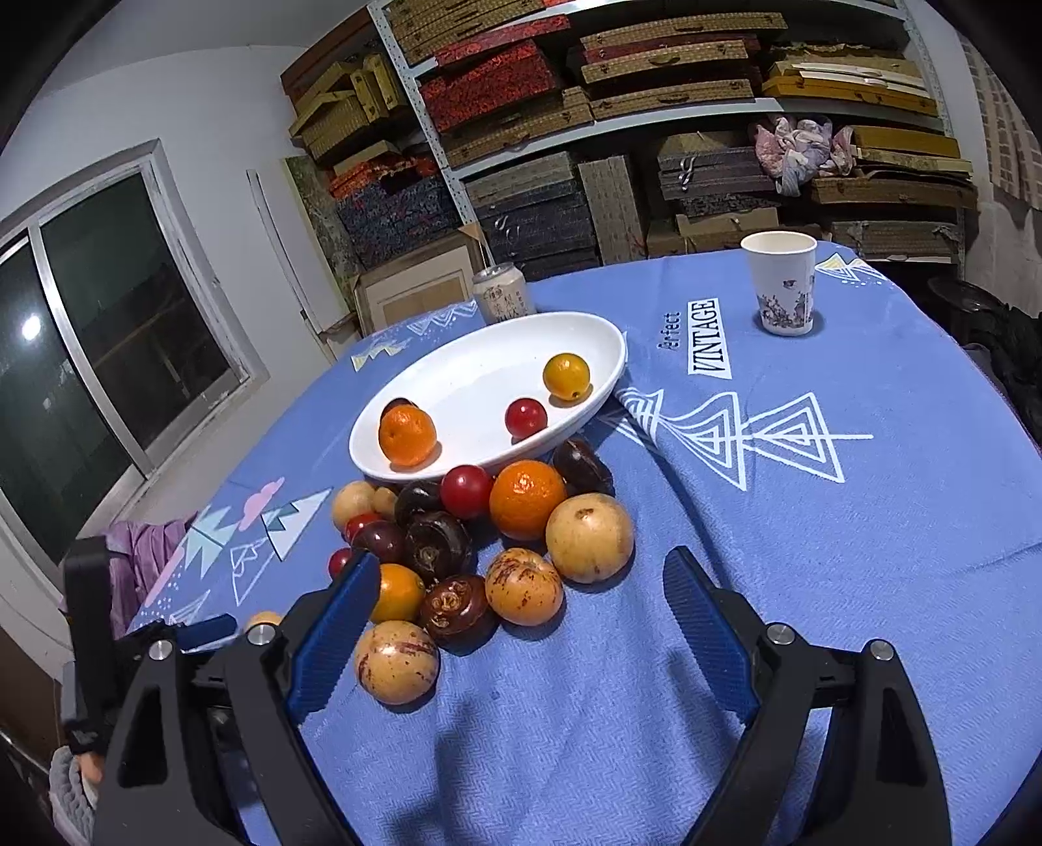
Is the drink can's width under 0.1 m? Yep
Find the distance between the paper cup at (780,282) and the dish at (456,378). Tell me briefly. Close to 0.338 m.
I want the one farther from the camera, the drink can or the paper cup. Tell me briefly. That would be the drink can.
